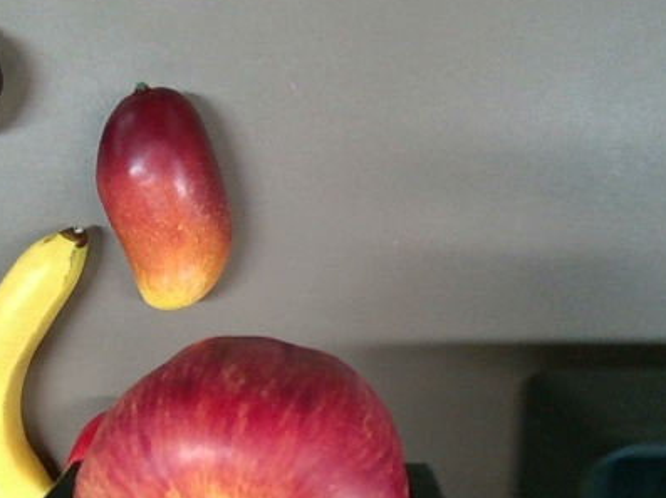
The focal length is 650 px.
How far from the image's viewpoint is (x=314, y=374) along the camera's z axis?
5.39 inches

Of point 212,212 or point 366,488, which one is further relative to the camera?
point 212,212

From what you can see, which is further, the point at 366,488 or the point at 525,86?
the point at 525,86

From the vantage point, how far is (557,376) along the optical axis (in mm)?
400

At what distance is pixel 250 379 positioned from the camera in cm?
13.1

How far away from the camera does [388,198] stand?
39.5 centimetres

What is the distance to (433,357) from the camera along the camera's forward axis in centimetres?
41.3

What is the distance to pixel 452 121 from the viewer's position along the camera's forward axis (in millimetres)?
389

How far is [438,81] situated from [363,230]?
97mm

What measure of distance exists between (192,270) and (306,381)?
22.9 cm

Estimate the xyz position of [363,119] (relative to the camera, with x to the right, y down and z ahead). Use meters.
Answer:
(0.017, -0.076, 0.387)

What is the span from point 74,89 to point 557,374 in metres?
0.34

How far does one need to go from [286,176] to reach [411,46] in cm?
10.5

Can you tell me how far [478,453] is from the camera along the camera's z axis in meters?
0.42

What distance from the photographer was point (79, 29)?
1.215ft

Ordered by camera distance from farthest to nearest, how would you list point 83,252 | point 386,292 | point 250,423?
point 386,292
point 83,252
point 250,423

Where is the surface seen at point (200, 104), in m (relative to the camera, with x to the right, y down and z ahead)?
(-0.078, -0.085, 0.380)
